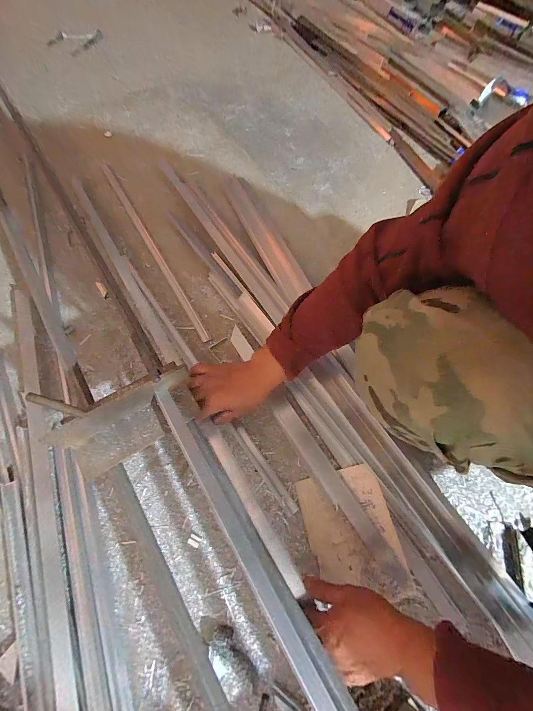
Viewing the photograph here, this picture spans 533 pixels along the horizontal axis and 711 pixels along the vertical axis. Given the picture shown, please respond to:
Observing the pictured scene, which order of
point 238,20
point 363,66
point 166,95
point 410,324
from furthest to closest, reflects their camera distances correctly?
point 238,20 > point 363,66 > point 166,95 > point 410,324

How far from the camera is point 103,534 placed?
1.441 feet

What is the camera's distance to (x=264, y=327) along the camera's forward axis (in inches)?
22.65

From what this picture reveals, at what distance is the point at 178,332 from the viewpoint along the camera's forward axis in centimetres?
59.4

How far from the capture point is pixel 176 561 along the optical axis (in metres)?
0.44

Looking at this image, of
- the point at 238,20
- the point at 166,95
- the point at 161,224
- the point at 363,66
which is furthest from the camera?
the point at 238,20

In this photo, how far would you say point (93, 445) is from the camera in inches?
15.05

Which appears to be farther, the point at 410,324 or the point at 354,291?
the point at 354,291

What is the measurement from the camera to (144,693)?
1.238 ft

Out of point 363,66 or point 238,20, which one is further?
point 238,20

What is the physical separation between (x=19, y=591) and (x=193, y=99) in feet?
4.25

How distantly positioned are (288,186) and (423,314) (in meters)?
0.73

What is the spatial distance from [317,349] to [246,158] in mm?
710

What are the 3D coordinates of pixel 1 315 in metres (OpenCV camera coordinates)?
(-0.522, -0.078, 0.572)

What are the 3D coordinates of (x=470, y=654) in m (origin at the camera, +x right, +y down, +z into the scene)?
(0.195, 0.285, 0.278)

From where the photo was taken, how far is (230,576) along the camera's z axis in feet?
1.43

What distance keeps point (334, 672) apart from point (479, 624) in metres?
0.27

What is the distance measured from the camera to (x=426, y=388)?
19.2 centimetres

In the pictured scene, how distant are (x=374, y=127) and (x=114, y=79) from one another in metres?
0.96

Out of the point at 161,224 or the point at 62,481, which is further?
the point at 161,224

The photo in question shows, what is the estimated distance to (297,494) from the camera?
1.609 ft

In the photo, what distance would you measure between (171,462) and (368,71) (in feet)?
4.79

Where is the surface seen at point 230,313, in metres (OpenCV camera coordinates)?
(-0.075, -0.089, 0.617)
